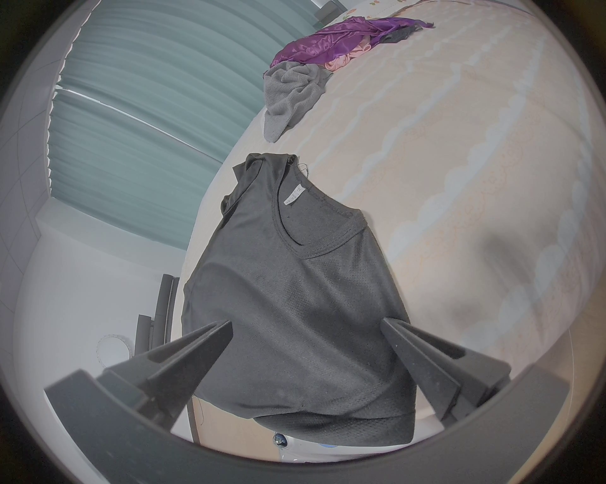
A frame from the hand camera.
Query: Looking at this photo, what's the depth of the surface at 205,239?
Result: I'd say 54.7 centimeters.
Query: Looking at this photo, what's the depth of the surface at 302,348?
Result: I'd say 11.7 centimeters.
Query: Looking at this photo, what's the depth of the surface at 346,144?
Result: I'd say 17.2 centimeters.
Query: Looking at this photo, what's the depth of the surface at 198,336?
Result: I'd say 6.6 centimeters.
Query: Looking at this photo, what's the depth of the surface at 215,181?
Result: I'd say 96.4 centimeters.
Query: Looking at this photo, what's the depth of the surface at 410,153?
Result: I'd say 11.0 centimeters.
